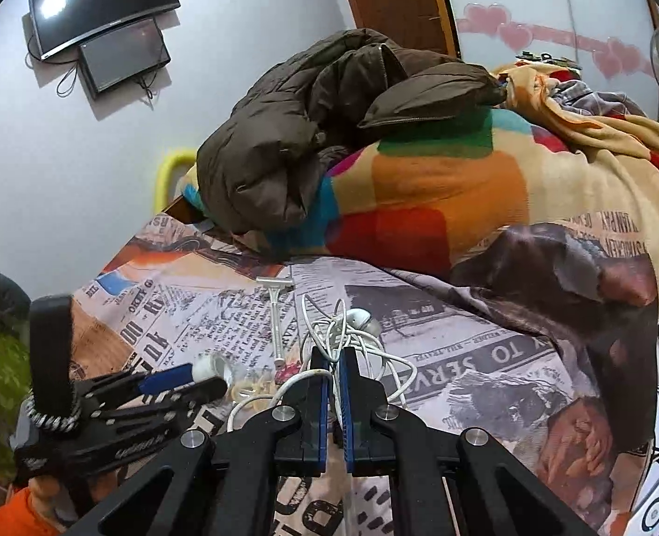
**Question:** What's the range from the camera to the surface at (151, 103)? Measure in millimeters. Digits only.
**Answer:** 985

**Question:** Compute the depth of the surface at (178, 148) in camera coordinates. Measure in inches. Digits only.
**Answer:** 46.3

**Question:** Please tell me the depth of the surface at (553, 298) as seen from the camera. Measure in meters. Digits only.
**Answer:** 0.225

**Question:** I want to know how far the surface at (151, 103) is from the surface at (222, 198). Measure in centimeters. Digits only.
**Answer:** 116.4

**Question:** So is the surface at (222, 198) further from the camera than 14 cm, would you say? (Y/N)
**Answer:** Y

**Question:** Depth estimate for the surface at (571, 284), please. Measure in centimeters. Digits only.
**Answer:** 21.0

